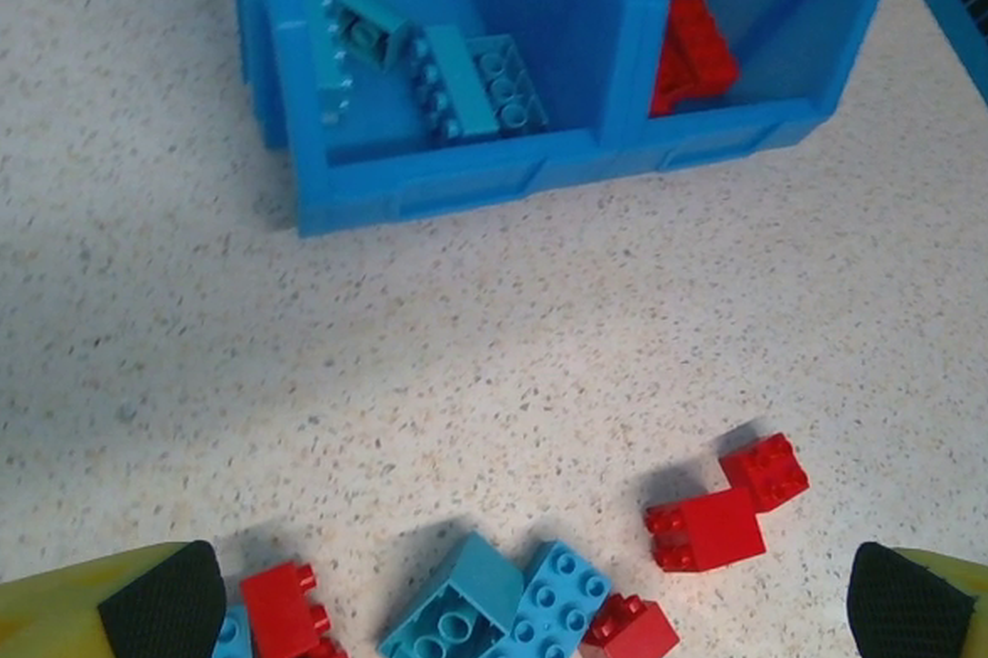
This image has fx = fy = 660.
Operator: As pictured, is the light blue lego at (446, 623) to the right or the left of the gripper fingers? Answer in JSON.
Robot: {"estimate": "left"}
Operator: Where the light blue lego at (446, 623) is the reference, is the red lego at (709, 530) right or left of it in the photo? Answer in JSON.
Robot: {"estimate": "right"}
Operator: To move away from the light blue lego at (446, 623), should the gripper go up or down in the image? Answer in JSON.
Robot: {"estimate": "up"}
